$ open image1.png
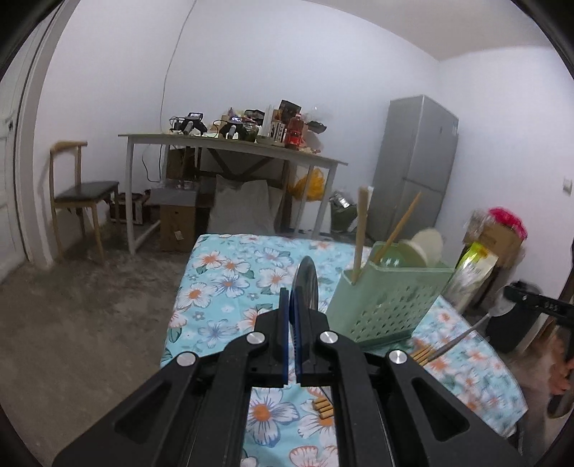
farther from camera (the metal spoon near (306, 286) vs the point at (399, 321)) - The point at (399, 321).
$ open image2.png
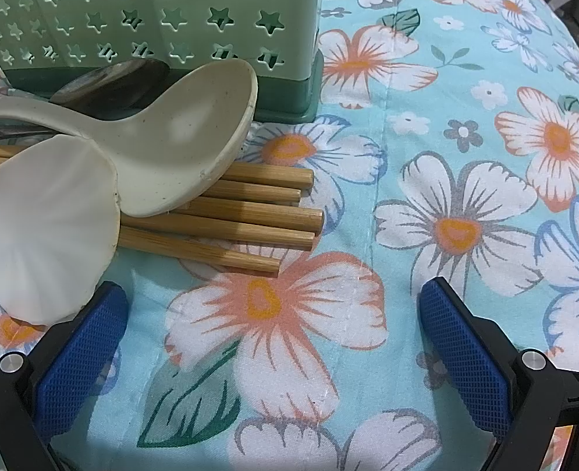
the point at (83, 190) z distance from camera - 92 mm.
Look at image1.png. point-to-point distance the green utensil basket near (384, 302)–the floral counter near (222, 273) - 277 mm.
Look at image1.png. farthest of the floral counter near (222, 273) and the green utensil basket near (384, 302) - The floral counter.
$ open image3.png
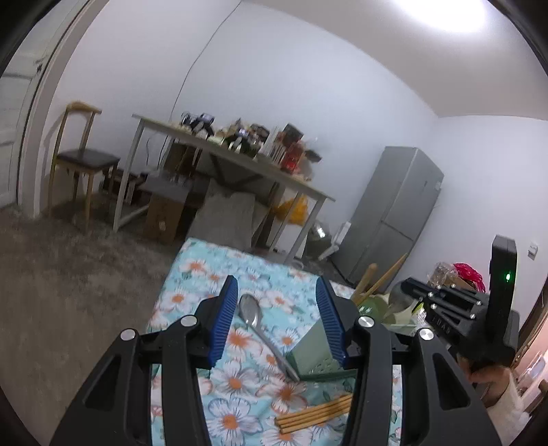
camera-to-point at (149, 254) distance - 1119 mm.
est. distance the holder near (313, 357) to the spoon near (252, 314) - 137 mm.
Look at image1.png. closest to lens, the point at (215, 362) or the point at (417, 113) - The point at (215, 362).
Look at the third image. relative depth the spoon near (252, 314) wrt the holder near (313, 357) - 99 mm.
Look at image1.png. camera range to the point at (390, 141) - 2040 mm.
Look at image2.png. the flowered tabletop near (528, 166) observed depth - 121 mm.
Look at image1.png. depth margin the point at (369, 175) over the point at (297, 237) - 718 mm.
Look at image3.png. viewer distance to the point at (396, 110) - 2132 mm.
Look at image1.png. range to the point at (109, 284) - 874 mm.
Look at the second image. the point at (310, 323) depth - 101 mm.
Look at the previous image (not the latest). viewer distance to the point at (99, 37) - 114 mm.
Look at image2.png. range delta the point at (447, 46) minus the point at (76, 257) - 68 mm.
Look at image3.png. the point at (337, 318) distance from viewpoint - 85 mm.
